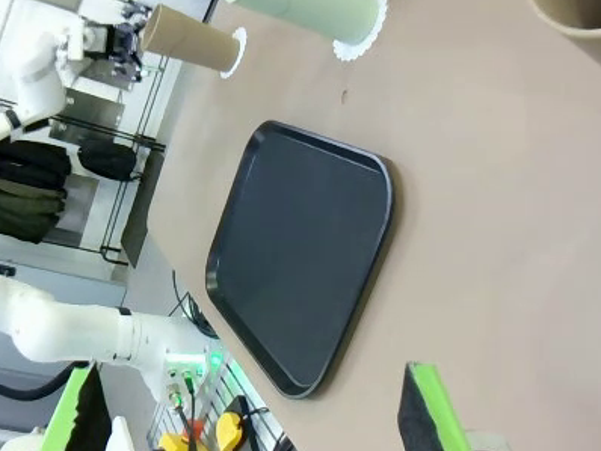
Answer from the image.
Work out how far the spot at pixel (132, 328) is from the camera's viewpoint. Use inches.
38.7in

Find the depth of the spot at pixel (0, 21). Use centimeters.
351.1cm

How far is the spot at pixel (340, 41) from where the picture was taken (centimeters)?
64.3cm

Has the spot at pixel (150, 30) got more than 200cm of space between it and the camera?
nope

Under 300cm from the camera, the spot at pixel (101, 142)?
nope

